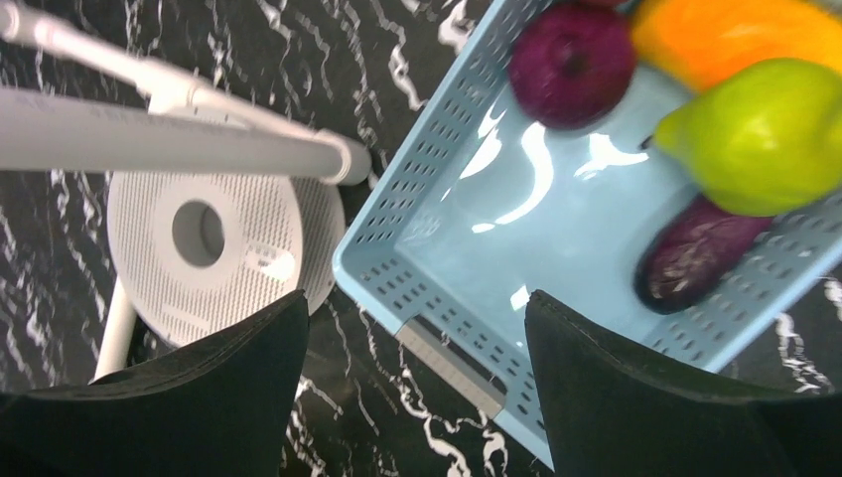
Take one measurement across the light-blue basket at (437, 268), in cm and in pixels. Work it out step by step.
Real size ≈ 21.2 cm
Edge pixels: (406, 138), (736, 354)
Apparent size = √((736 - 406)² + (354 - 138)²) = 394 px
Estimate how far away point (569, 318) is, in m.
0.11
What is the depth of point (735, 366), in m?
0.29
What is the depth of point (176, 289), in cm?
35.6
